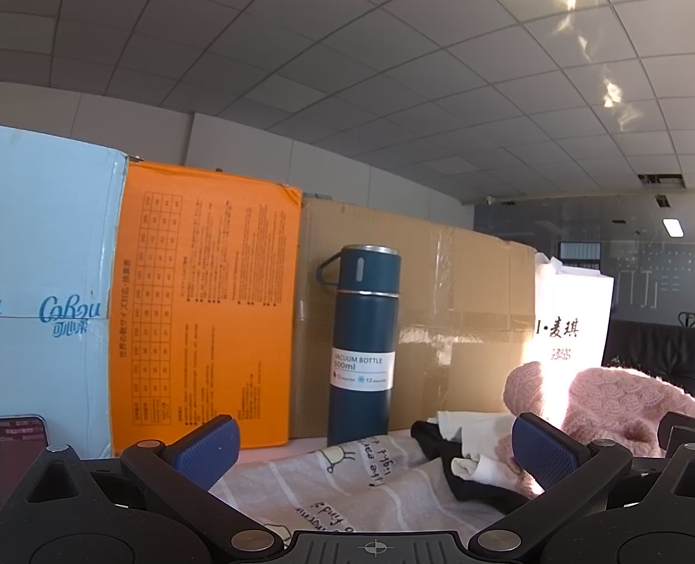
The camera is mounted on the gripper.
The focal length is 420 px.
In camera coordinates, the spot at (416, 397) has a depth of 51.6 centimeters.
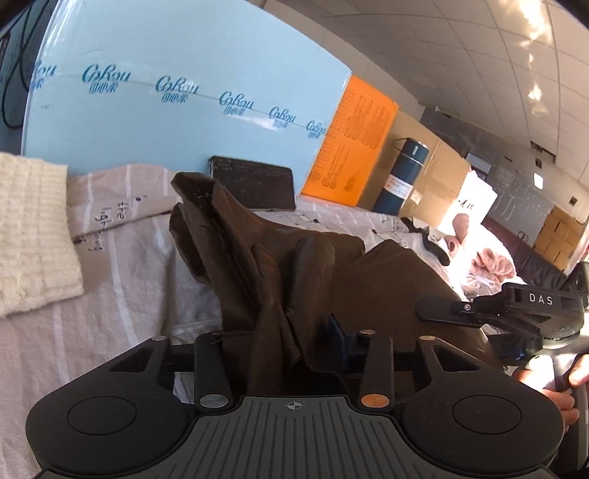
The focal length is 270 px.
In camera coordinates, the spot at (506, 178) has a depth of 434.5 centimeters.
